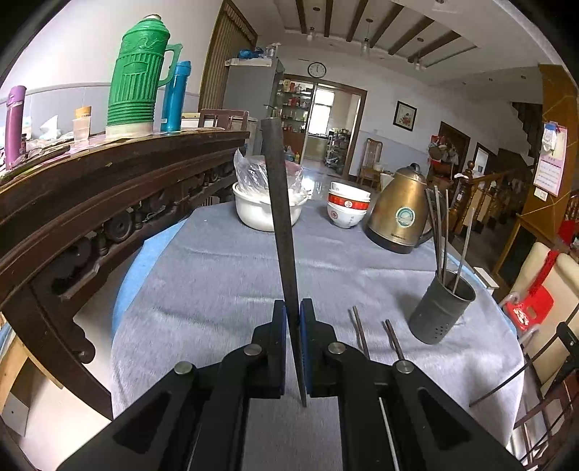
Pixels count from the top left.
how about the dark chopstick at (280,217), is it farther than 18cm from the camera
Answer: no
How far are the brass kettle at (400,214) and the surface at (276,298) from each other? No need to be exact.
Answer: 38cm
The surface at (253,405) or the brass kettle at (400,214), which one's closer?
Answer: the surface at (253,405)
Of the white pot at (253,210) and the surface at (365,221), which lies nearer to the camera?
Answer: the white pot at (253,210)
